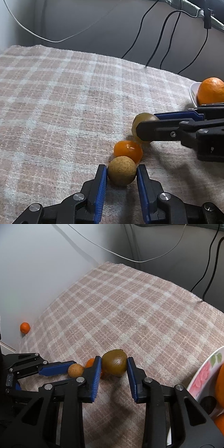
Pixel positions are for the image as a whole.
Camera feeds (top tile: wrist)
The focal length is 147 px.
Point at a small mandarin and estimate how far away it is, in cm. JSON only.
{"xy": [128, 150], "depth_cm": 13.5}
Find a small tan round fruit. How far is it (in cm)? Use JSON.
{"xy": [121, 170], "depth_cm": 11.0}
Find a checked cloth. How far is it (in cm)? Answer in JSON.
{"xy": [41, 106], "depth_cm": 15.7}
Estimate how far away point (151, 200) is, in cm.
7.5
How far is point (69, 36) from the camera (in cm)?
34.7
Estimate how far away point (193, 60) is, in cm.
41.8
